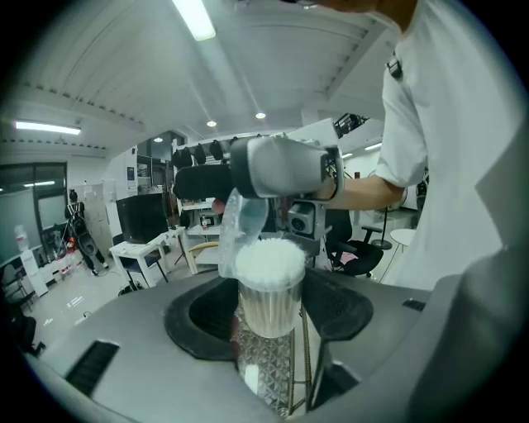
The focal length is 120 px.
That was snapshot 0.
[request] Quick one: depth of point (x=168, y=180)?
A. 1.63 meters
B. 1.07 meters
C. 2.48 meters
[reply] A.
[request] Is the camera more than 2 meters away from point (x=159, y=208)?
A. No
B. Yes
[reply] A.
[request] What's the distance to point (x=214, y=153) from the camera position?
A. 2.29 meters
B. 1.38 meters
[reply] B.
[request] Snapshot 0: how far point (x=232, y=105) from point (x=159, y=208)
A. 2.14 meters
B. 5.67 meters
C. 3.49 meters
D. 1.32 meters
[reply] A.
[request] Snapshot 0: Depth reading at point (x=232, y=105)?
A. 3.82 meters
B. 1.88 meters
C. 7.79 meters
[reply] B.
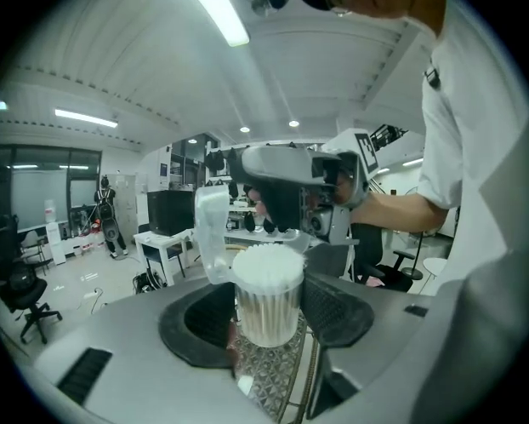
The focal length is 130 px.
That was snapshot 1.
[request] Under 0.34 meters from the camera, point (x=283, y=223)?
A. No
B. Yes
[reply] B.
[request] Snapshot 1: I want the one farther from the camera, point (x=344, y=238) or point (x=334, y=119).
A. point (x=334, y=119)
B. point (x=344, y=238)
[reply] A.
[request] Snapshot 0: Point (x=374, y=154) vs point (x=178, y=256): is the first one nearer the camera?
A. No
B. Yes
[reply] A.
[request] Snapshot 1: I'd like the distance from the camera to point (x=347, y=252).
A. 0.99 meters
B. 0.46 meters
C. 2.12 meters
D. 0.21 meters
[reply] A.
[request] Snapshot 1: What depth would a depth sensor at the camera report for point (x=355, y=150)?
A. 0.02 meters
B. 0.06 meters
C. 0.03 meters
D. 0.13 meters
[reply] D.
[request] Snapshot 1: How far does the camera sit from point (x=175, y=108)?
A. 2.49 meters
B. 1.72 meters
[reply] B.
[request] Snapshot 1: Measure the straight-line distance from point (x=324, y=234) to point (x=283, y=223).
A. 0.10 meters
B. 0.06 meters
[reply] B.
